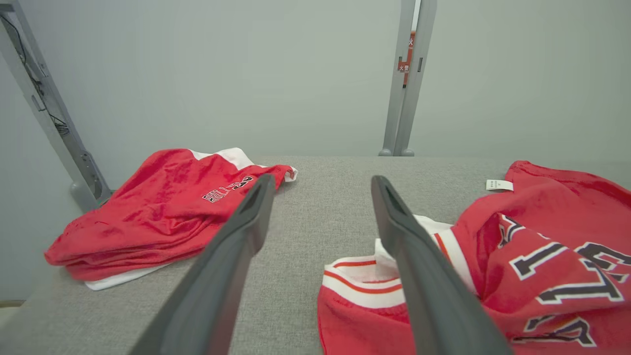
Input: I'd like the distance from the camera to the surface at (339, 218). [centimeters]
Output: Around 28.1 centimeters.
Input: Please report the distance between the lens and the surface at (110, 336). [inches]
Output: Maybe 7.1 inches.
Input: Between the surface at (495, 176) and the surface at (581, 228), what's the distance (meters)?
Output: Straight line: 0.131 meters.
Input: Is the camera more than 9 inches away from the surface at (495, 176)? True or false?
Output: true
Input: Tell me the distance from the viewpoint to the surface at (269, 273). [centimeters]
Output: It's about 22.2 centimeters away.
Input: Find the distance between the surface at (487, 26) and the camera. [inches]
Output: The surface at (487, 26) sits about 21.7 inches away.
